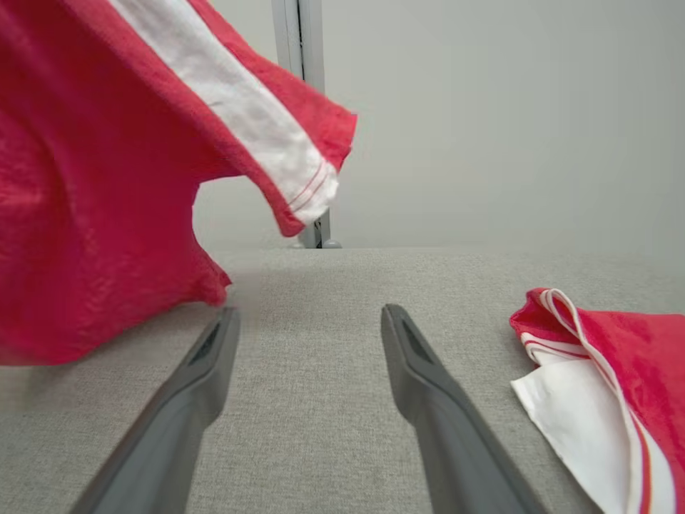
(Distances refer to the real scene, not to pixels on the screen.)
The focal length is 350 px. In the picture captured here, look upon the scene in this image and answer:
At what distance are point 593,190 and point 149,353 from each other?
0.728m

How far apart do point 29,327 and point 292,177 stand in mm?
170

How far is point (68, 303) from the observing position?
0.190 meters

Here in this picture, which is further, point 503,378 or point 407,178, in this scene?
point 407,178

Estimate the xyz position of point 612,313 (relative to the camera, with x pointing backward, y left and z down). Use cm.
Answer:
(-24.6, -17.8, 3.8)

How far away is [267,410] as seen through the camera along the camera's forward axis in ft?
0.650

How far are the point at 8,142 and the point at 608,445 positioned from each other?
31.6 centimetres

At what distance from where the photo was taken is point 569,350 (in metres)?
0.226

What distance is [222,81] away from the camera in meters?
0.161

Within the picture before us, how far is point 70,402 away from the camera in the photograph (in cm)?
19.9

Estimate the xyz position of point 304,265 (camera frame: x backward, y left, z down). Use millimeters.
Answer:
(-364, 40, 9)

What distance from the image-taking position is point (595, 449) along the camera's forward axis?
0.168 meters

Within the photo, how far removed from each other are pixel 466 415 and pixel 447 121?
2.019 feet

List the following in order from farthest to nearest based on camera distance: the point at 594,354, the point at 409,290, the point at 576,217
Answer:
the point at 576,217 > the point at 409,290 > the point at 594,354

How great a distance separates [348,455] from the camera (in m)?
0.177

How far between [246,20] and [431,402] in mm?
635

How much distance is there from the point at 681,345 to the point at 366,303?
0.197 metres

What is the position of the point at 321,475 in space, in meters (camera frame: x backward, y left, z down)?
(-0.168, 0.010, 0.109)

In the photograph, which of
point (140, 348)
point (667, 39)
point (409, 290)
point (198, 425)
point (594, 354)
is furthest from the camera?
point (667, 39)

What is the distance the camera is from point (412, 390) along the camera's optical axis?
0.081 meters

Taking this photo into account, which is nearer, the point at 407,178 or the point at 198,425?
the point at 198,425

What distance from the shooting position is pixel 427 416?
7.4 centimetres

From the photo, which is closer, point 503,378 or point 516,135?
point 503,378
